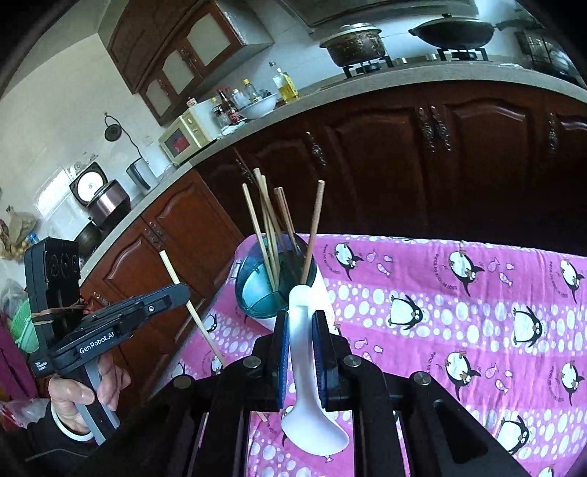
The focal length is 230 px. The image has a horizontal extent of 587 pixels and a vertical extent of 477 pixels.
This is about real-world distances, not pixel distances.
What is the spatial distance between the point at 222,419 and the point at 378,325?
0.938 feet

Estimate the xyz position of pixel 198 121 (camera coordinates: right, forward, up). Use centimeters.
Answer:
(-58.4, 107.8, 83.7)

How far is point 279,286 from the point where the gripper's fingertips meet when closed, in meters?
0.210

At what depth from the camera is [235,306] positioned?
18.19 inches

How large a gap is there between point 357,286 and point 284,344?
11.07 inches

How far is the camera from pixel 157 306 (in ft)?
0.533

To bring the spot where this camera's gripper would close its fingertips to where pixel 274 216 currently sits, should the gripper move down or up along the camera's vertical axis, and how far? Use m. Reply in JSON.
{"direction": "up", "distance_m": 0.096}

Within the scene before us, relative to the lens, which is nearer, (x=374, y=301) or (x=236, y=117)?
(x=374, y=301)

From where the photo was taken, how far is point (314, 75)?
3.031 ft

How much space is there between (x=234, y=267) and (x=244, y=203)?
0.720 meters

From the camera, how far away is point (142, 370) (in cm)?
94.9

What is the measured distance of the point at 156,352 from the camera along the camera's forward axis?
3.376 feet

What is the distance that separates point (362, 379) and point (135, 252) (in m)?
1.185

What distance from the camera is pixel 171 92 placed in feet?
3.374

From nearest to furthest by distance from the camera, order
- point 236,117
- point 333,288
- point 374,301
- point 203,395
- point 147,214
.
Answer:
1. point 203,395
2. point 374,301
3. point 333,288
4. point 147,214
5. point 236,117

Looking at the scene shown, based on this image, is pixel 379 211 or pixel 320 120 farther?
pixel 379 211

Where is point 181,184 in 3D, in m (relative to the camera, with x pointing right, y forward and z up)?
(-0.627, 1.080, 0.420)

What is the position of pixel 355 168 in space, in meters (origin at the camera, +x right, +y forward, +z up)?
(0.208, 0.730, 0.324)

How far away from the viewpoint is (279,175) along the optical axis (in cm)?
91.9

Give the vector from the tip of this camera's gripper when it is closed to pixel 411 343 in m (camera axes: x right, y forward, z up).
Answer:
(0.151, 0.127, -0.072)

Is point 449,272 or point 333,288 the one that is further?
point 333,288

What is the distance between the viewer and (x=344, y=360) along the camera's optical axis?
0.269 feet

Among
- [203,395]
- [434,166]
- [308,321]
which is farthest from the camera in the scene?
[434,166]

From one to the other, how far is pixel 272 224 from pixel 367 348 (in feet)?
0.709

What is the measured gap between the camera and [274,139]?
0.781m

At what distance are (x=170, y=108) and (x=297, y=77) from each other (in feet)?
3.024

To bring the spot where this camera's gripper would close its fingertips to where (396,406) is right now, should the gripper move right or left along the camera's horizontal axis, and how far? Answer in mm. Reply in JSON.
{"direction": "right", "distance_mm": 36}
